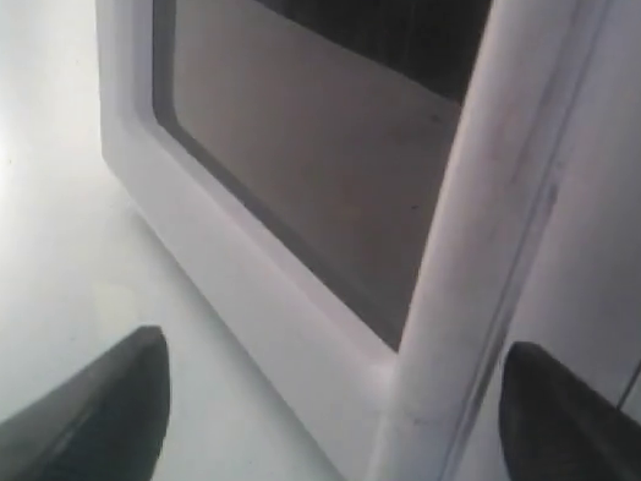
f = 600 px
Checking: how far is the handle at (465, 318) from my camera right now (meters)? Digits only. Answer: 0.133
the depth at the spot at (491, 182) (meters)? Digits only. Answer: 0.116
Which object has the greater depth, the spot at (86, 337) or the spot at (426, 334)? Answer: spot at (86, 337)
